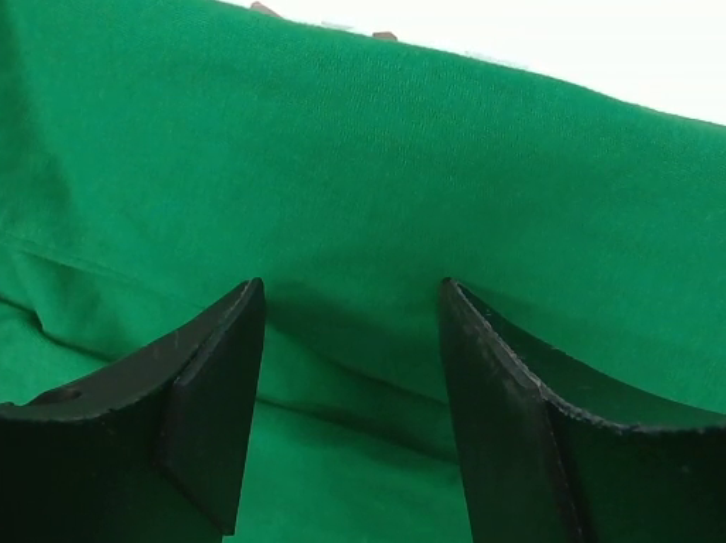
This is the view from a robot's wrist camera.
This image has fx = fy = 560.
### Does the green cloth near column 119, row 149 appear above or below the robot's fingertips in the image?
above

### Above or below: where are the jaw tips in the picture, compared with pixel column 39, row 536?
above

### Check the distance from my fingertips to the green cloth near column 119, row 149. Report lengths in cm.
8.1 cm

